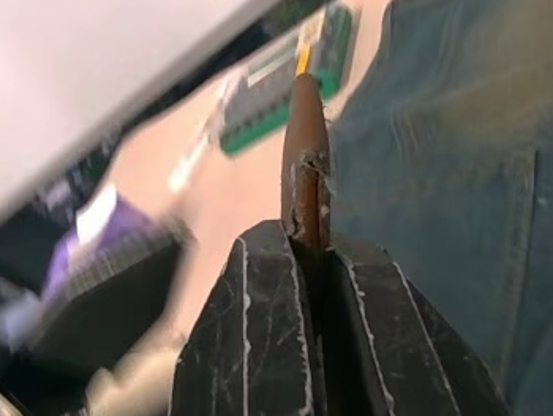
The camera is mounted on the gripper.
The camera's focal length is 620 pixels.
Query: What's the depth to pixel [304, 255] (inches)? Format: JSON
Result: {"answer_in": 3.3}
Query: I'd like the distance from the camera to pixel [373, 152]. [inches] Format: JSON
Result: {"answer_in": 16.3}
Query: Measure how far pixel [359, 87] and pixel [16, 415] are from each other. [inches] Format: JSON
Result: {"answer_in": 14.4}
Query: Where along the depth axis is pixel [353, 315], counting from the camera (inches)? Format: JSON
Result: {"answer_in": 2.8}
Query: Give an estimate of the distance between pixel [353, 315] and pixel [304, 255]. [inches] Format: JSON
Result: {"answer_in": 0.6}
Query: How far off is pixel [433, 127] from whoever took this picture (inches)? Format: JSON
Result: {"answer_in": 15.1}
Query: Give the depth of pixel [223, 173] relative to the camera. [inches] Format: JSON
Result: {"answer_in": 23.2}
